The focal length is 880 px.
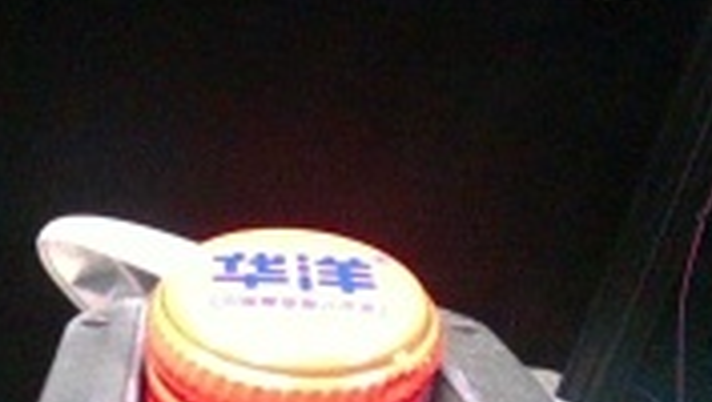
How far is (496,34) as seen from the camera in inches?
48.83

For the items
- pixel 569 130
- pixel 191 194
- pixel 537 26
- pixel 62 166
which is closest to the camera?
pixel 62 166

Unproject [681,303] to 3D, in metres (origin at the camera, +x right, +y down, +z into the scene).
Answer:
(0.513, 0.171, 1.525)

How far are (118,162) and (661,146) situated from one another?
0.846 metres

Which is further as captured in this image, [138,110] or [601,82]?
[601,82]

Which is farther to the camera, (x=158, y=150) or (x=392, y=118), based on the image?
(x=392, y=118)

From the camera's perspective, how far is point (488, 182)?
136.7 centimetres

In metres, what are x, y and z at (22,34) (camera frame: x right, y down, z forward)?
(-0.365, -0.185, 0.935)

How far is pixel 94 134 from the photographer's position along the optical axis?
103.0 centimetres

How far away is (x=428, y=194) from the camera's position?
1.320 meters

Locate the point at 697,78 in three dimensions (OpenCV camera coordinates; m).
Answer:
(0.477, -0.169, 1.401)

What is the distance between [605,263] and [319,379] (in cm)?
153.3

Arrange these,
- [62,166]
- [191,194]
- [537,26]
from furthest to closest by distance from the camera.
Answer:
[537,26], [191,194], [62,166]

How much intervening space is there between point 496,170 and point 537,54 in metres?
0.176

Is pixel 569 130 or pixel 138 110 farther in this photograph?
pixel 569 130

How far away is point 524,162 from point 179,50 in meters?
0.582

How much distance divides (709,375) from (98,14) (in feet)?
3.714

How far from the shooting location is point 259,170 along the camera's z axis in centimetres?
116.6

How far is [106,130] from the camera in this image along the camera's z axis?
3.397 ft

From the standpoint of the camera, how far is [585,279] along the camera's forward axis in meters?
1.578

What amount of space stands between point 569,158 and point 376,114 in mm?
363

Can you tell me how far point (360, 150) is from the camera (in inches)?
48.28

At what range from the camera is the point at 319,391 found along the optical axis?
0.076m
